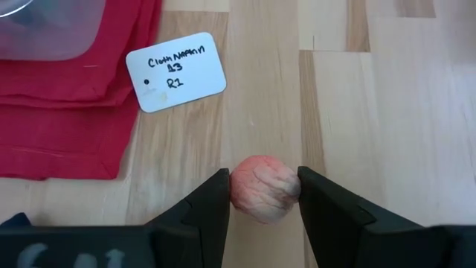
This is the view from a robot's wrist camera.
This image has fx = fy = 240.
What's the white paper tag's width?
a) 3.6 centimetres
b) 22.7 centimetres
c) 6.6 centimetres
d) 12.2 centimetres
a
real length of the white paper tag?
a) 5.0 centimetres
b) 0.9 centimetres
c) 1.6 centimetres
d) 2.9 centimetres
a
distance camera the white paper tag
a) 13.6 centimetres
b) 22.5 centimetres
a
